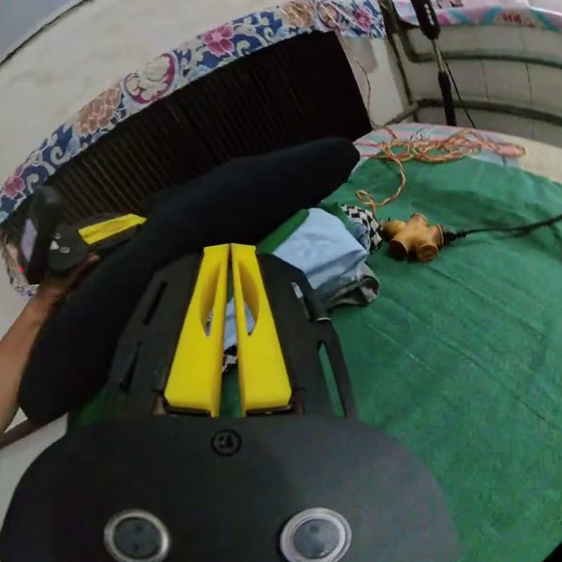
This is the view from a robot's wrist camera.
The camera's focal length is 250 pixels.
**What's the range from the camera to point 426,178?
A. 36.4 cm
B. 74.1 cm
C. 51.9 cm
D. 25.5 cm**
C. 51.9 cm

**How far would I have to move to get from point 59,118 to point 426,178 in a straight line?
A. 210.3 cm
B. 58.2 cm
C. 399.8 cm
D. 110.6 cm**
D. 110.6 cm

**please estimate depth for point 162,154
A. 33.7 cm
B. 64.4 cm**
B. 64.4 cm

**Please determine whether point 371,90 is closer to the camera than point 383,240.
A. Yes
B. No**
B. No

